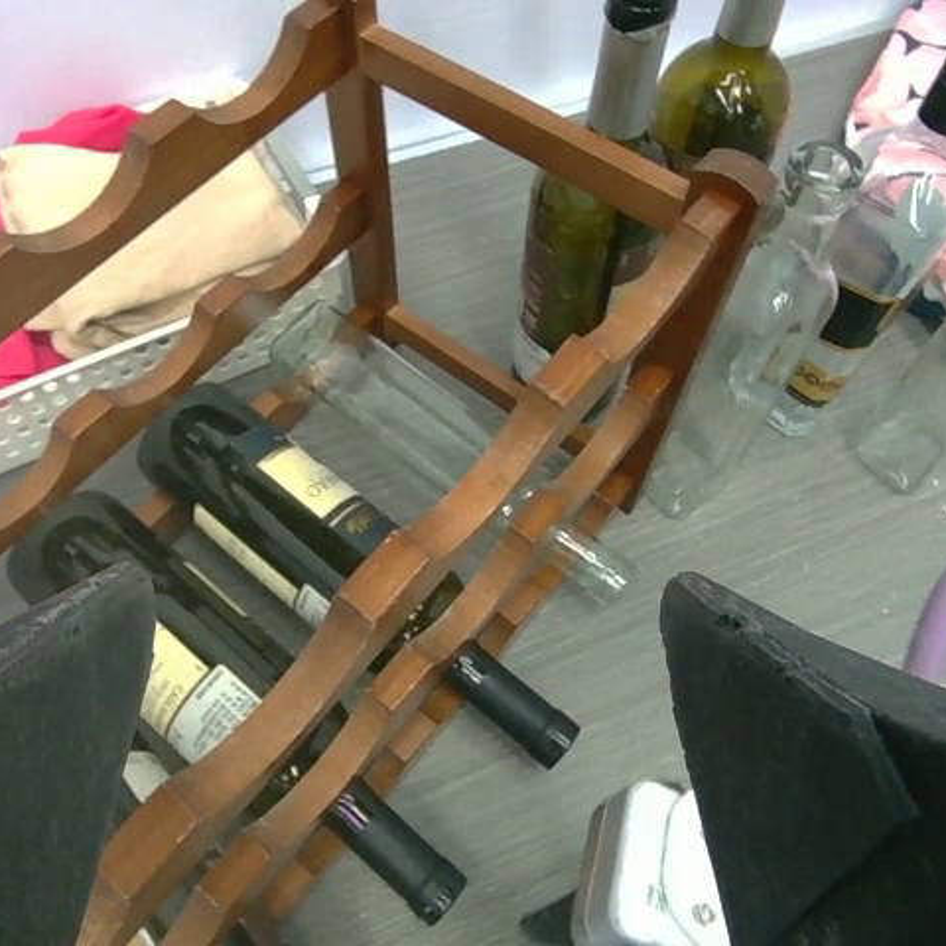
- Imagine looking back at the camera from the far side of the scene. Would the pale printed label seen at (318, 487) be on your right or left compared to the dark green wine bottle seen at (724, 89)?
- right
- When the pale printed label seen at (318, 487) is dragged toward the photo's centre, which side of it leads, left or right?
- right
- Between the dark green wine bottle seen at (724, 89) and the image centre, which has the smaller pixel x-coordinate, the object or the centre?
- the centre
